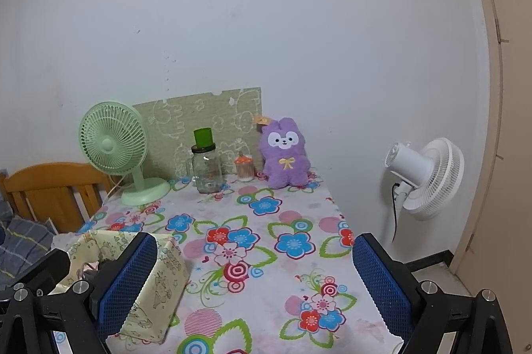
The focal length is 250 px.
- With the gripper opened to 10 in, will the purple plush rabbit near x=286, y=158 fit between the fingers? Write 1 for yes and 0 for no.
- 1
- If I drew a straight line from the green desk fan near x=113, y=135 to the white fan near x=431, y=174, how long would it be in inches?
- 36.6 in.
